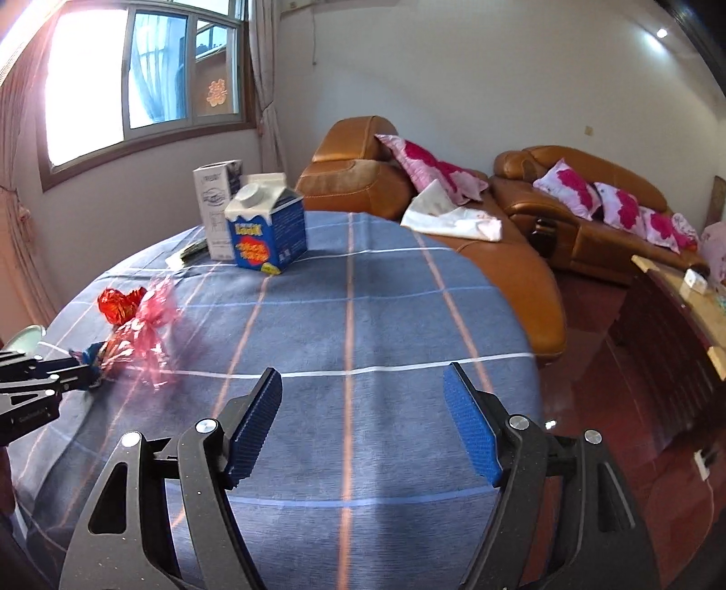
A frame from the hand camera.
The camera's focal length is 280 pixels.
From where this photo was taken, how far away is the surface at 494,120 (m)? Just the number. 1.842
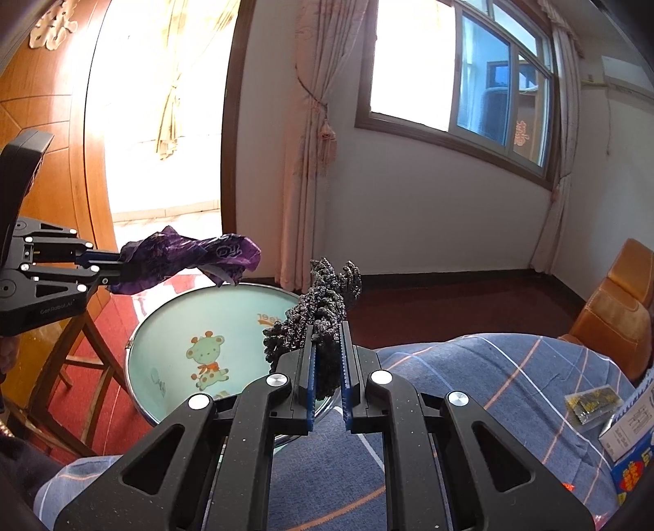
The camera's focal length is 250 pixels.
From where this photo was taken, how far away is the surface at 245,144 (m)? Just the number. 0.918
